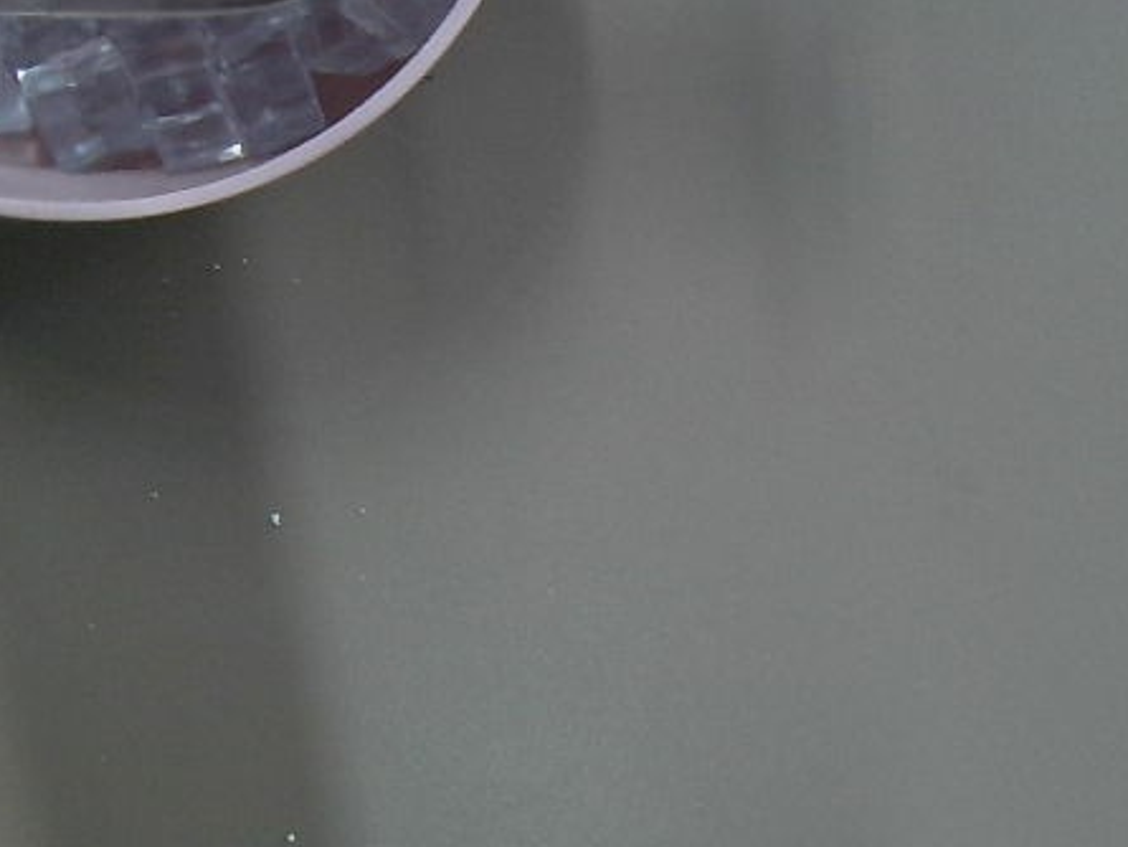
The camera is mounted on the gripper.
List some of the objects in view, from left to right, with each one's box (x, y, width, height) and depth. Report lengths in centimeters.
- clear plastic cube: [20, 38, 132, 134], 27.8 cm
- clear plastic cube: [109, 18, 134, 154], 28.3 cm
- clear plastic cube: [215, 10, 109, 147], 28.3 cm

